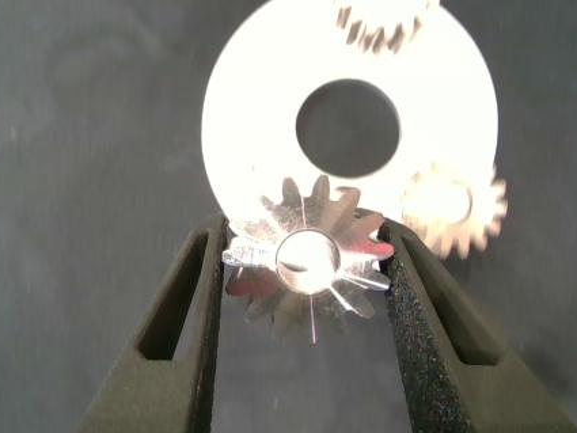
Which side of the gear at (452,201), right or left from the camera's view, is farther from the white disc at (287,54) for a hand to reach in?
right
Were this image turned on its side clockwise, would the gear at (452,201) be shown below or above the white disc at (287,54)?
below
